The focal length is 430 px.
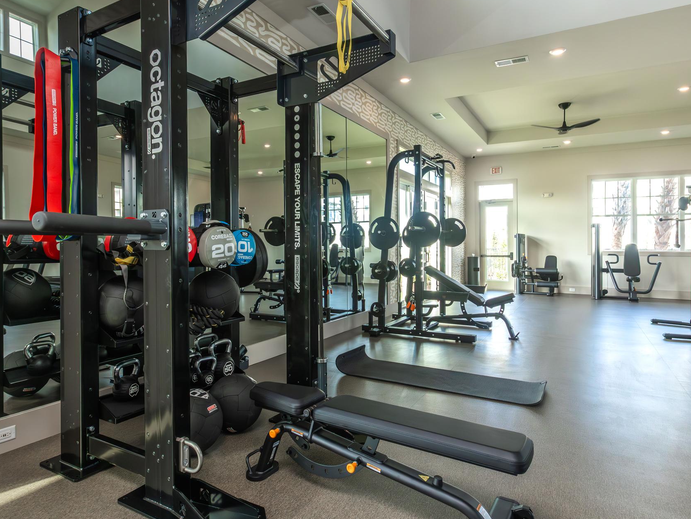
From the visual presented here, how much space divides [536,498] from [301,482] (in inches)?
40.5

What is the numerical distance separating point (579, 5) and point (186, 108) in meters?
4.58

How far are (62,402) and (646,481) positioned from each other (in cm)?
276

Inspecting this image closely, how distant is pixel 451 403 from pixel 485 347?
192 cm

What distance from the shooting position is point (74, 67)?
1.98 m

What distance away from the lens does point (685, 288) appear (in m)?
9.76

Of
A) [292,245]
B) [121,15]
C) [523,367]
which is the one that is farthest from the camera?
[523,367]

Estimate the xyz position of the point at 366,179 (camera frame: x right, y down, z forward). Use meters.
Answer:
(0.29, -1.18, 6.39)

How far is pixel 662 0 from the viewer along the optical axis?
4183 millimetres

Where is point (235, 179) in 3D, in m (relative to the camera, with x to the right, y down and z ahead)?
(-0.85, -0.62, 3.28)

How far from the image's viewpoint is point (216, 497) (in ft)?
5.62

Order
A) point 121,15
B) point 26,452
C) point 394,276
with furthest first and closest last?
point 394,276, point 26,452, point 121,15

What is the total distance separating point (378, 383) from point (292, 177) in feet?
5.83

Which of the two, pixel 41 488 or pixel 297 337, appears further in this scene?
pixel 297 337

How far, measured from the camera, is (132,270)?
2304 millimetres

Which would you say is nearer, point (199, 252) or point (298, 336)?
point (199, 252)

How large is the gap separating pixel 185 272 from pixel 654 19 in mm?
5227

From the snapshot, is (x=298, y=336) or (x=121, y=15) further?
(x=298, y=336)

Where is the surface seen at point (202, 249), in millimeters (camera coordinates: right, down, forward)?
(-710, -51, 2105)

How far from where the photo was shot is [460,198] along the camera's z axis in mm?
11277

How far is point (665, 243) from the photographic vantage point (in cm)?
1003

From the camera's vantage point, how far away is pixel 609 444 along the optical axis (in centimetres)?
249

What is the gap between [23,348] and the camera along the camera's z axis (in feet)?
9.27
